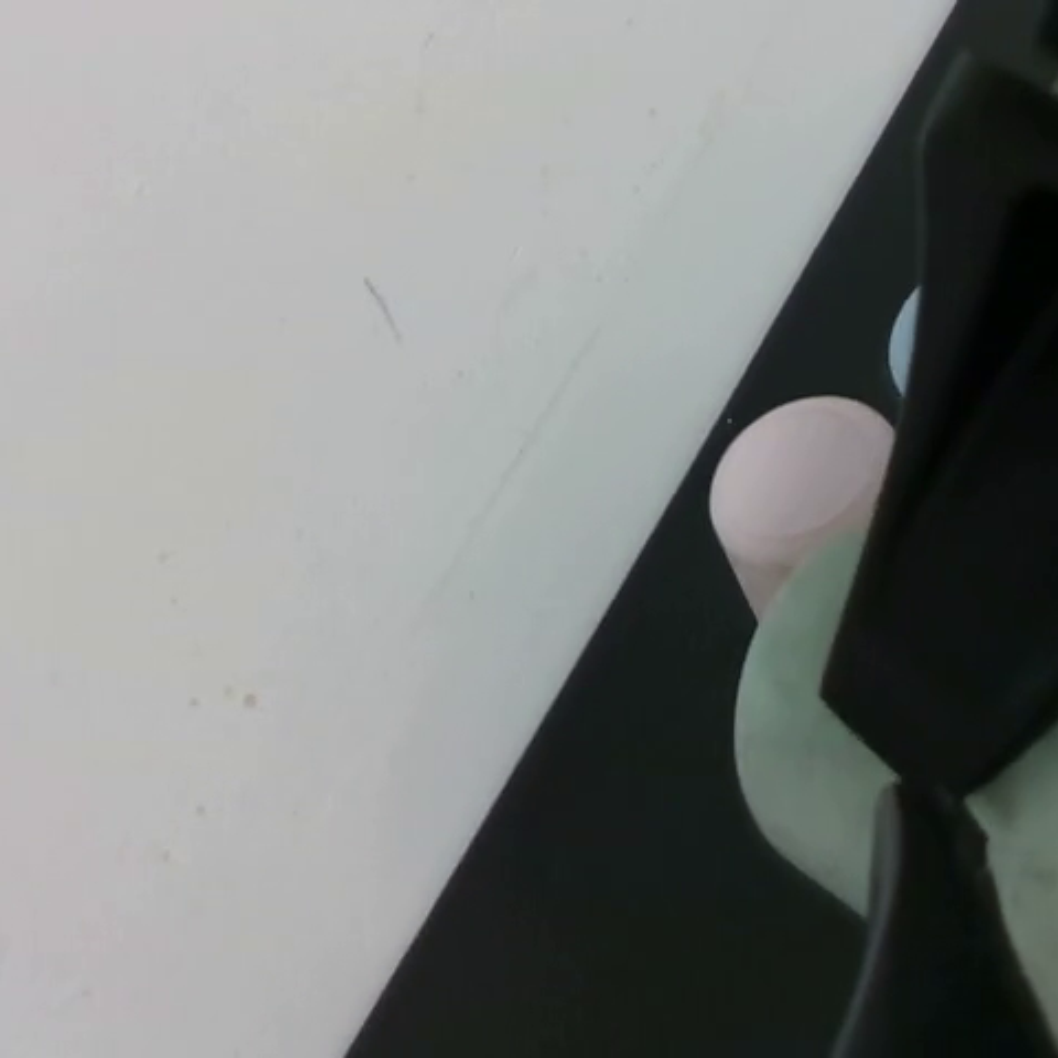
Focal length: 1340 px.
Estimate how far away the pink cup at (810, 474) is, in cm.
39.9
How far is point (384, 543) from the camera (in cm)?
52.0
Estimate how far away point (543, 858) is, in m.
0.554
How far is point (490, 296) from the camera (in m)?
0.537
